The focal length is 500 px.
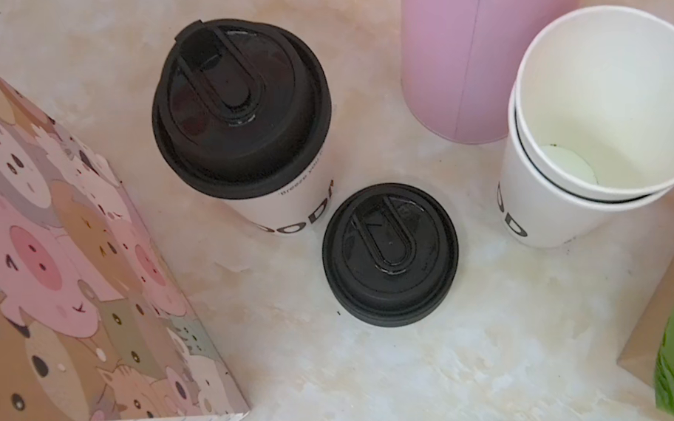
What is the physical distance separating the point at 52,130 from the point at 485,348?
11.38 inches

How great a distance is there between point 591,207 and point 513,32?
0.091 m

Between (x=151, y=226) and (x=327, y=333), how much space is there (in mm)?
148

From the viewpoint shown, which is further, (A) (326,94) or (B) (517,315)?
(B) (517,315)

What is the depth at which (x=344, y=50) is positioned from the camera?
0.396 metres

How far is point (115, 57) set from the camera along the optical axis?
0.421m

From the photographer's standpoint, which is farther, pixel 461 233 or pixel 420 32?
pixel 461 233

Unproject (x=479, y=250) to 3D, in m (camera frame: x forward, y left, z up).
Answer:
(0.329, -0.098, -0.026)

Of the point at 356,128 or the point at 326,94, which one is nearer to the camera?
the point at 326,94

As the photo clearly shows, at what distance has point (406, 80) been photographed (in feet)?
1.153

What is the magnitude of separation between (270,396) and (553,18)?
0.858 feet

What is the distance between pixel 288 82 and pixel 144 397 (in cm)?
14.6

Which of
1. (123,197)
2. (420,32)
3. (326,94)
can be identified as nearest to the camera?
(326,94)

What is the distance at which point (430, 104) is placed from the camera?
33.5 centimetres

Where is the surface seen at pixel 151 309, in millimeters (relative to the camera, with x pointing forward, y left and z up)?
(272, 98, -50)

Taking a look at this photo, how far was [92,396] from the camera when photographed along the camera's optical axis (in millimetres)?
172

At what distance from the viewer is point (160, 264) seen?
338 mm

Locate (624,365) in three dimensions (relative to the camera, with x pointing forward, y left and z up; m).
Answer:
(0.285, -0.179, -0.090)

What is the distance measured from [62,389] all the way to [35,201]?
99 mm

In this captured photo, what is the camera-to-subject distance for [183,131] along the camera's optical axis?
24.5cm

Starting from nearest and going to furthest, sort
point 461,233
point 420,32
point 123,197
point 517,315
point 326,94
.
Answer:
point 326,94 → point 420,32 → point 517,315 → point 461,233 → point 123,197

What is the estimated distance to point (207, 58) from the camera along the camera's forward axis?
26.0 centimetres

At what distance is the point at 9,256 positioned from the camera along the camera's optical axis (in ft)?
0.599
